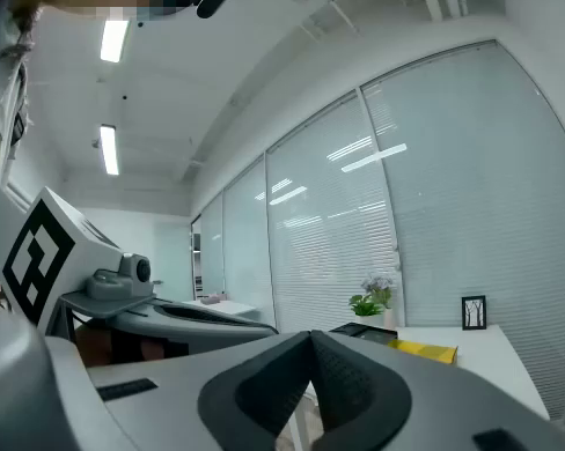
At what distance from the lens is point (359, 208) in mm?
1015

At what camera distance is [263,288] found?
1663 mm

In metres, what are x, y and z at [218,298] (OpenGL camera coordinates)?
(-0.897, -0.975, -2.225)

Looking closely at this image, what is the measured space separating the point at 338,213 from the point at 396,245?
44.1 cm

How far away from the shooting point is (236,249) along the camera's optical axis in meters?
2.169

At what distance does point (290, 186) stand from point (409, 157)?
97.4cm

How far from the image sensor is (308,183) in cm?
138.1

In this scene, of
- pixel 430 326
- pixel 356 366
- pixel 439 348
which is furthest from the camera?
pixel 430 326

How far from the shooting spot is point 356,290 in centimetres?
95.3

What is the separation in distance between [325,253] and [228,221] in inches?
65.91

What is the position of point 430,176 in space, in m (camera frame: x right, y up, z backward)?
(0.753, 0.282, -0.714)

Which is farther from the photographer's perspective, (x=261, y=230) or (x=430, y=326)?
(x=261, y=230)

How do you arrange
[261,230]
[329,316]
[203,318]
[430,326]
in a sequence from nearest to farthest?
1. [203,318]
2. [430,326]
3. [329,316]
4. [261,230]

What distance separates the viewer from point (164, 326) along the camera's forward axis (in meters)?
0.079

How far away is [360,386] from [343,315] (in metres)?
1.130

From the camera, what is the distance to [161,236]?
3.627 metres

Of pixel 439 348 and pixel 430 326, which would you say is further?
pixel 430 326

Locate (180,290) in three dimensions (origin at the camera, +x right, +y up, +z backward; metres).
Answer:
(-2.262, -1.353, -3.447)

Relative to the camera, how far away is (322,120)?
53.74 inches

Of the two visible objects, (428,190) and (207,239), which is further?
(207,239)

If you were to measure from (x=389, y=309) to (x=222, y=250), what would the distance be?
228.3 centimetres

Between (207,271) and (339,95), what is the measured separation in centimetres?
309.4

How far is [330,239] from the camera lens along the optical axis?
1155 mm
